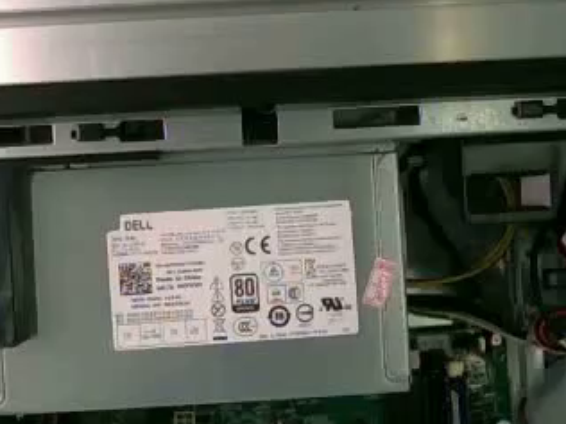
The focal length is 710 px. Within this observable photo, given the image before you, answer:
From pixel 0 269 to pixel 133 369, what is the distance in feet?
0.168

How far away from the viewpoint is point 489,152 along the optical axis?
234 mm

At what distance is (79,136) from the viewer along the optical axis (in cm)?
20.7

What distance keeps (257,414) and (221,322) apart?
0.159m

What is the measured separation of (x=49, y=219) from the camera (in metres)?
0.215

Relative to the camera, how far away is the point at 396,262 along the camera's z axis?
0.229 meters

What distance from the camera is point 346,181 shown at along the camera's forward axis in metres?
0.226

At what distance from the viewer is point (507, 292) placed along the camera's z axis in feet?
1.261

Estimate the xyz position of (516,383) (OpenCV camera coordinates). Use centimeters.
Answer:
(12.1, 8.9, 38.3)

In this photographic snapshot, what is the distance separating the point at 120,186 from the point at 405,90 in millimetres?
92

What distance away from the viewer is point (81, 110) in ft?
0.676

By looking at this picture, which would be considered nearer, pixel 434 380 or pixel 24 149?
pixel 24 149

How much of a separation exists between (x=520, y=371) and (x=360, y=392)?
0.187m

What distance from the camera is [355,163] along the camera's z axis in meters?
0.226

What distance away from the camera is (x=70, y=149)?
0.679 ft

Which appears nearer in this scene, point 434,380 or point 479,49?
point 434,380

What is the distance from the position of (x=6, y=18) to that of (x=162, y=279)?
0.731ft

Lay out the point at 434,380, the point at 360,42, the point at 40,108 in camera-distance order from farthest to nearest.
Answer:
the point at 360,42
the point at 434,380
the point at 40,108

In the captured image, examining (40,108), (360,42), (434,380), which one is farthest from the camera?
(360,42)

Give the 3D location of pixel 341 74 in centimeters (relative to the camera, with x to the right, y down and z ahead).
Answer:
(1.7, -4.2, 21.6)

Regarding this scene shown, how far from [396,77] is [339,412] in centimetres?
20.9

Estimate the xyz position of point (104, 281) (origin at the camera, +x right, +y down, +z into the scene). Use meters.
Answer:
(-0.056, 0.022, 0.217)
